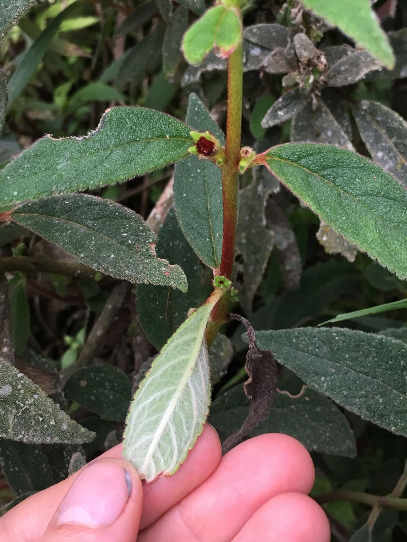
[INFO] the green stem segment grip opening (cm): 0.3
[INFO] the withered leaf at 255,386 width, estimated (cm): 0.9
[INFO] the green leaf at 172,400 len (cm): 4.9
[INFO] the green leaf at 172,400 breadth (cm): 1.8
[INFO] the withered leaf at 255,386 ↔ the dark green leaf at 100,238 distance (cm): 5.8
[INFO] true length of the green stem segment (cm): 6.8
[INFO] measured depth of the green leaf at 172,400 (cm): 14.4
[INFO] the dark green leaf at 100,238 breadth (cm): 1.7
